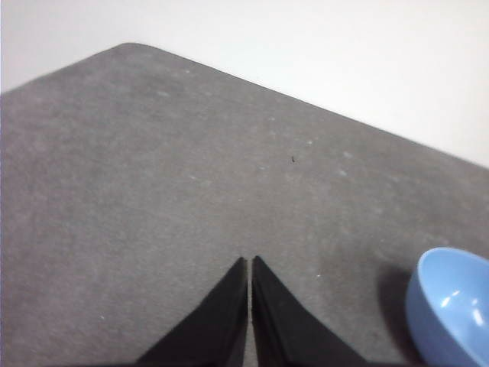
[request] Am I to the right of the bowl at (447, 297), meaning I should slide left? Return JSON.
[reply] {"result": false}
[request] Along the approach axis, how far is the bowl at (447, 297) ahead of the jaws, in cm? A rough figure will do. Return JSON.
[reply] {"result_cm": 15}
